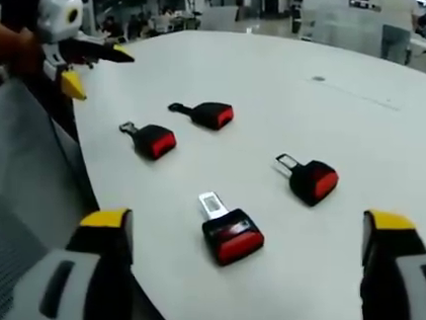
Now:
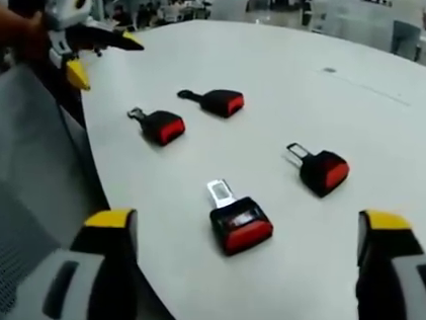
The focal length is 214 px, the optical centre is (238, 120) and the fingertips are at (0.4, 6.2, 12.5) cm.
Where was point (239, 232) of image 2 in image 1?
[231, 243]
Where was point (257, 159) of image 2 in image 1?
[247, 171]
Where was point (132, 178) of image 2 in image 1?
[125, 192]
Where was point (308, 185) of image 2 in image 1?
[298, 195]
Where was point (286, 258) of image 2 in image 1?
[278, 267]
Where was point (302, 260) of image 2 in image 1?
[294, 269]
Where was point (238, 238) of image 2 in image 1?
[230, 249]
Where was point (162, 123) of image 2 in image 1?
[154, 136]
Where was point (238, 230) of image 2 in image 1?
[230, 241]
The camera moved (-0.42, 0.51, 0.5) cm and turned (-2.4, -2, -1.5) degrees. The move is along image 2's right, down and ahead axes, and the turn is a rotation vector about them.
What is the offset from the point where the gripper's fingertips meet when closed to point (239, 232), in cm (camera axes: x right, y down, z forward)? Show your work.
In image 1: (231, 243)
Lens distortion: too large to triangulate
Depth by eye ≈ 16.5 cm
Right of the camera ≈ 0.1 cm
Down from the camera ≈ 9.6 cm
From the fingertips = (right, down, depth) − fingertips = (0.1, 9.6, 16.5) − (0.4, 6.2, 12.5) = (-0.3, 3.4, 4.0) cm
Between the fingers? no
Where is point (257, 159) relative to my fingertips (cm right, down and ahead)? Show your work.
In image 1: (247, 171)
Lens distortion: small
Corrected for the turn = (247, 171) rotated by (2.4, 2, 1.5) degrees = (253, 162)
Parallax in x = 253 − 257 = -4 px, too small to triangulate
Depth by eye ≈ 28.1 cm
Right of the camera = (x − centre x) × depth ÷ focal length = (257 − 238) × 28.1 ÷ 214 = 2.5 cm
Down from the camera = (y − centre y) × depth ÷ focal length = (159 − 120) × 28.1 ÷ 214 = 5.1 cm
From the fingertips = (right, down, depth) − fingertips = (2.5, 5.1, 28.1) − (0.4, 6.2, 12.5) = (2.1, -1.1, 15.6) cm
Between the fingers? no
